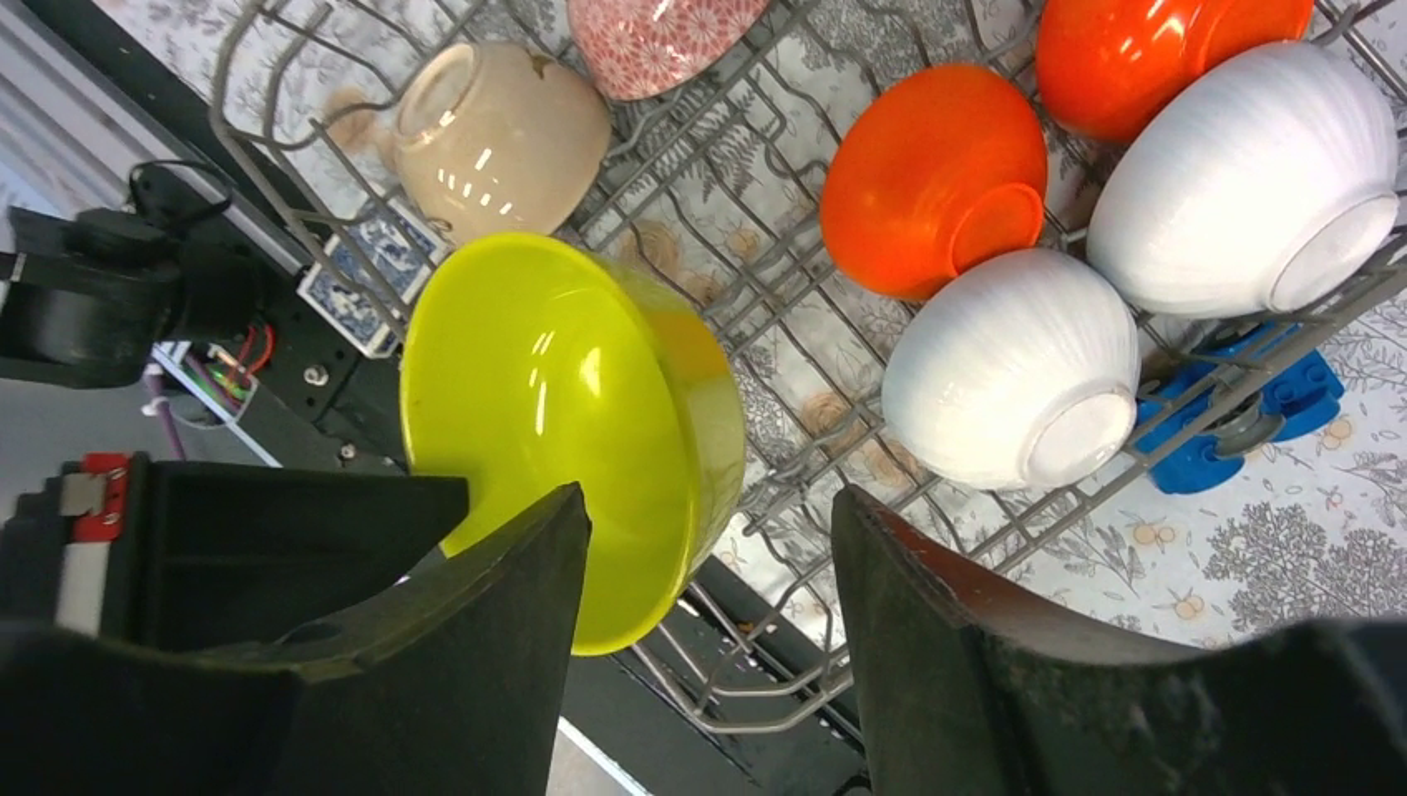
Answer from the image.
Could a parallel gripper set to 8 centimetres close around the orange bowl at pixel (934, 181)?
no

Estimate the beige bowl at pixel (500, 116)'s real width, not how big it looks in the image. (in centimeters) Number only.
10.3

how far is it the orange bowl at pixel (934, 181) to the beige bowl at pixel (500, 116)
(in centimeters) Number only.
19.8

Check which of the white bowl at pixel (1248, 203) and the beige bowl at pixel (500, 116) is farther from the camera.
beige bowl

